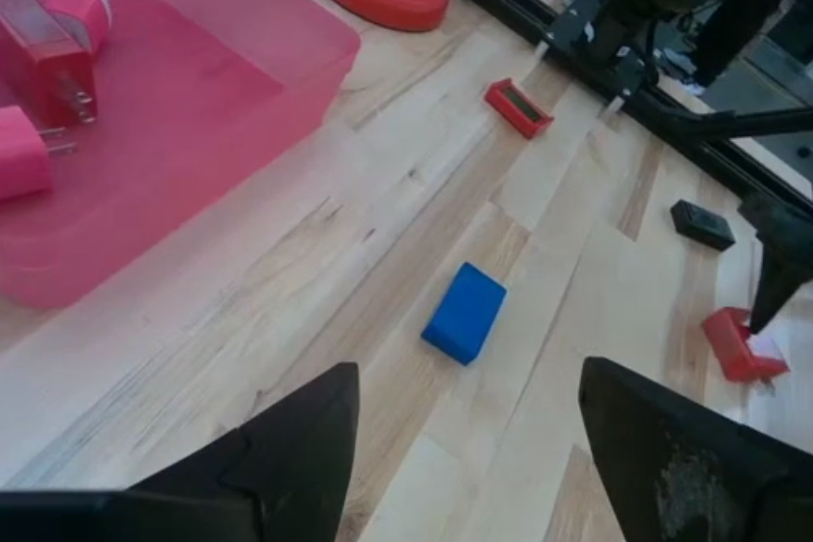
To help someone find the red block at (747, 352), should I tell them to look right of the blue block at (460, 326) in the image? Yes
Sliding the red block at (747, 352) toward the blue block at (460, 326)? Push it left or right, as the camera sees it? Left
